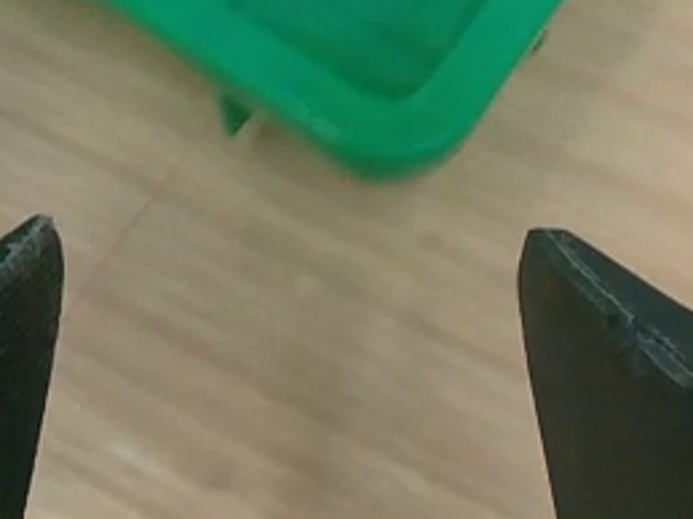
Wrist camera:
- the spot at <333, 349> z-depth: 24 cm
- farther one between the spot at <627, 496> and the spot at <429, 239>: The spot at <429, 239>
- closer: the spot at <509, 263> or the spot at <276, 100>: The spot at <276, 100>
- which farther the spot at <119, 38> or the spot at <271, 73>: The spot at <119, 38>
